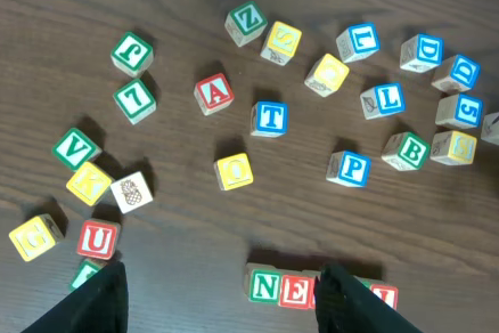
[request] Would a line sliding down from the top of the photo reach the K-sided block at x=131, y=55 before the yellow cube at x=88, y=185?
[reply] yes
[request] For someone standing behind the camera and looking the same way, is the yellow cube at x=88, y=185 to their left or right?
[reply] left
